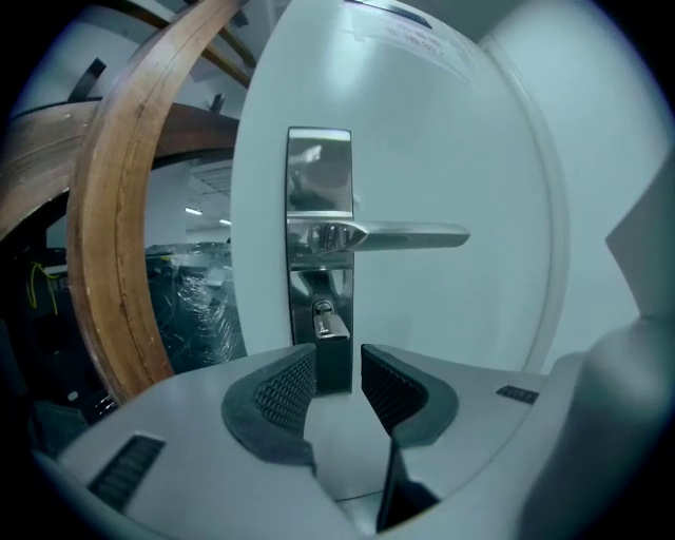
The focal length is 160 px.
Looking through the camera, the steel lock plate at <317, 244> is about 13.5cm away.
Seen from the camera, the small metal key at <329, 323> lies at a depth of 13.6cm.
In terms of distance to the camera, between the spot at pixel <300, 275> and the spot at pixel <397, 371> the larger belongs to the spot at pixel <300, 275>.
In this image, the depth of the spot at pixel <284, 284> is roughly 13.1cm.
